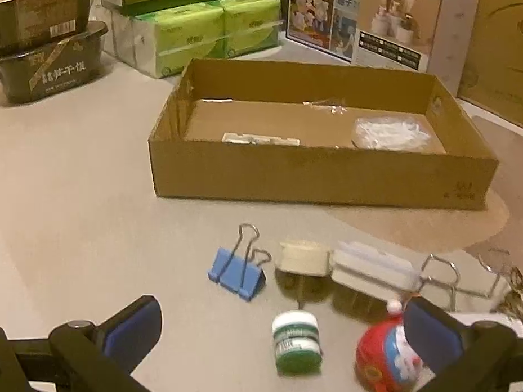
Cropping steadily from the right border, which object starts losing pixels first: the cream round plug or the glossy red-and-white toy?
Answer:
the glossy red-and-white toy
Suppose the blue binder clip is to be moved into the glossy red-and-white toy's column of the photo. Is the needed shift toward the right?
Answer:
yes
Looking at this photo's reflection in a mirror, which side of the picture is the flat white rectangular case @ (371, 270) on, left or right?
Answer:
left
